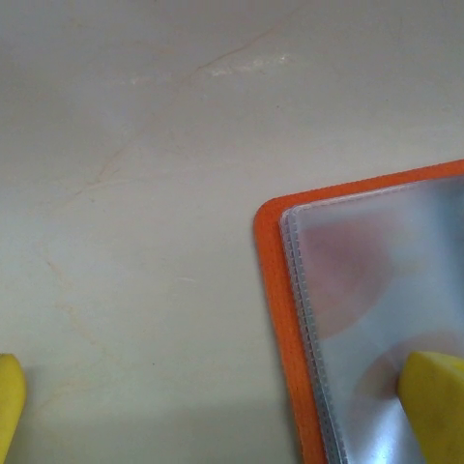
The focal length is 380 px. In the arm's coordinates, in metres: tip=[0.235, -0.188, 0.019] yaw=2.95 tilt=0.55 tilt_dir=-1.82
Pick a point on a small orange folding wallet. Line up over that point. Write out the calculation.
Small orange folding wallet: pixel (384, 268)
Spot straight below the gripper: (211, 366)
Offset right in the picture ≈ 0.047 m
Offset up in the picture ≈ 0.025 m
Picture right, in the arm's axes = (cos(yaw), sin(yaw)) = (cos(2.95), sin(2.95)) = (-0.982, 0.190)
Picture up, in the arm's axes = (-sin(yaw), cos(yaw)) = (-0.190, -0.982)
Move = offset right · picture right + offset up · picture up = 0.047 · (-0.982, 0.190) + 0.025 · (-0.190, -0.982) = (-0.051, -0.016) m
Goal = tip + move = (0.235, -0.188) + (-0.051, -0.016) = (0.184, -0.204) m
Length of the move = √((-0.051)² + (-0.016)²) = 0.053 m
Lined up before the move (within 0.02 m)? 0.053 ≥ 0.02, so no
